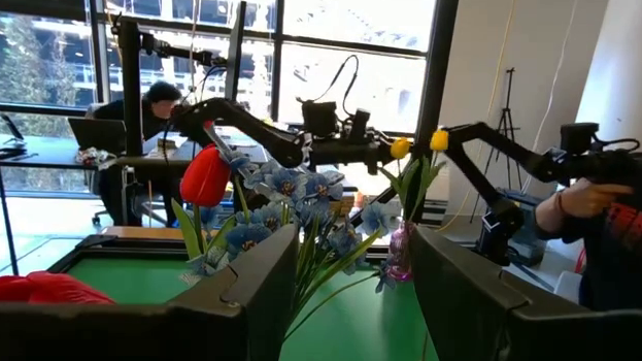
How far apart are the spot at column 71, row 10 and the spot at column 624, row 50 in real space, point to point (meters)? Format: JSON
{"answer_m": 4.70}
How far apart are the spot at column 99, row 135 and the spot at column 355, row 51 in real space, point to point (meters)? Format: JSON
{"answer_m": 2.37}
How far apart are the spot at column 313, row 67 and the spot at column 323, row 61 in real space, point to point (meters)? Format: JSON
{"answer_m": 0.11}
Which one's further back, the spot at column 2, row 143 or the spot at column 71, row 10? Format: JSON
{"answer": "spot at column 71, row 10"}
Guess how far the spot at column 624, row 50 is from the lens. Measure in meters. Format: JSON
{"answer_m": 2.64}
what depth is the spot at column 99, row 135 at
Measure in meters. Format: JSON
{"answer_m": 2.01}
